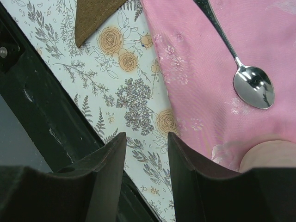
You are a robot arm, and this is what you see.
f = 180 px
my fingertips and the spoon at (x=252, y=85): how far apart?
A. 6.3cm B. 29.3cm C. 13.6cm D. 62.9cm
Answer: C
